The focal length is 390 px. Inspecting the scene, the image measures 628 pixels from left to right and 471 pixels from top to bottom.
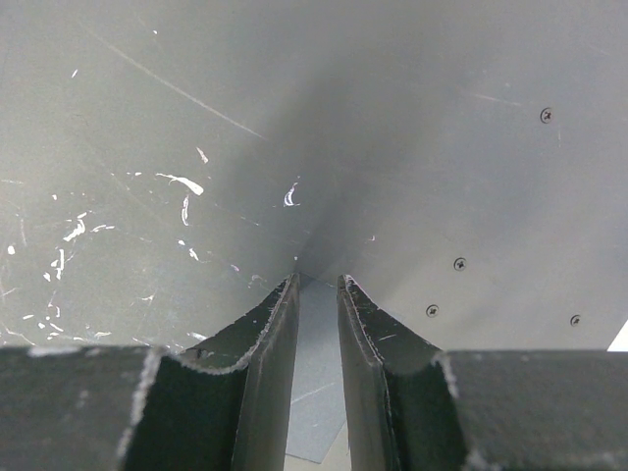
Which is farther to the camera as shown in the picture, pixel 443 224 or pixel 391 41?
pixel 443 224

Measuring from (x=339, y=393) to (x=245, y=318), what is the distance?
0.085m

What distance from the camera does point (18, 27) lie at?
0.108 metres

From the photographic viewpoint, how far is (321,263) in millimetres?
148

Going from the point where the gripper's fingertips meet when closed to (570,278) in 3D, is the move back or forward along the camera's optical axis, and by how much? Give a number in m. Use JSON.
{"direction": "forward", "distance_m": 0.021}

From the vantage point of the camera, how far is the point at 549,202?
15.8 cm

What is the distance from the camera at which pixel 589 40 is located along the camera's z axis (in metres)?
0.141

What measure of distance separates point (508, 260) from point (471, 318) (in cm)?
3.0

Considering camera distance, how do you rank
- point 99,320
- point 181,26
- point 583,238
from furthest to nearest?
point 583,238 → point 99,320 → point 181,26

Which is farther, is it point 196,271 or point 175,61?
point 196,271

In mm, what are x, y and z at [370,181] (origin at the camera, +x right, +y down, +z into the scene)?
(19, -21, 143)

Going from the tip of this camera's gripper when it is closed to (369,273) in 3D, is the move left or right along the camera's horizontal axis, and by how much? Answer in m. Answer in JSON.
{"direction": "right", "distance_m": 0.021}

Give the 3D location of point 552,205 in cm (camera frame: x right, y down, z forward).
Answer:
(9.8, -1.3, 15.9)

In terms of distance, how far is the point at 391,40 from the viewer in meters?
0.129

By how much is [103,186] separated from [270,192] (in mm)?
55

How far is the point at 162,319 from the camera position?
0.469 feet

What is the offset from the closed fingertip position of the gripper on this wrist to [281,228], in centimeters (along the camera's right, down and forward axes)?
(-1.3, -2.0, -0.8)

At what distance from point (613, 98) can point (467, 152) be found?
2.51 inches

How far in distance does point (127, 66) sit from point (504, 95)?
13.1 cm

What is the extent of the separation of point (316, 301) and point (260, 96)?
0.079 metres

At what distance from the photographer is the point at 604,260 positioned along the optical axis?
6.73 inches

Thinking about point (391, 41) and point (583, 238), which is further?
point (583, 238)

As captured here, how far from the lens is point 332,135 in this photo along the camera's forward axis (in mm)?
135

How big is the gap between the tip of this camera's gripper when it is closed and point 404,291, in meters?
0.038

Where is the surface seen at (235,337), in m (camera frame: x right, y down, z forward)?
(-0.019, 0.023, 0.088)

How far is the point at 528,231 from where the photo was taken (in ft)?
0.525

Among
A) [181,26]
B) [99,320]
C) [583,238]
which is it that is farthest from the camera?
[583,238]
